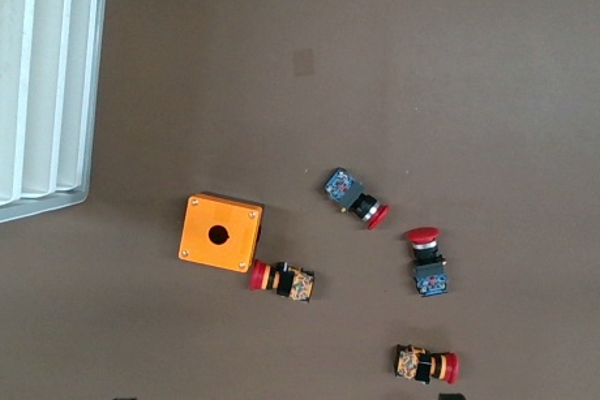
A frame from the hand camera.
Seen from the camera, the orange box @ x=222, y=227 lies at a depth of 56 cm.
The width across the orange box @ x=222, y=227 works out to 8 cm.
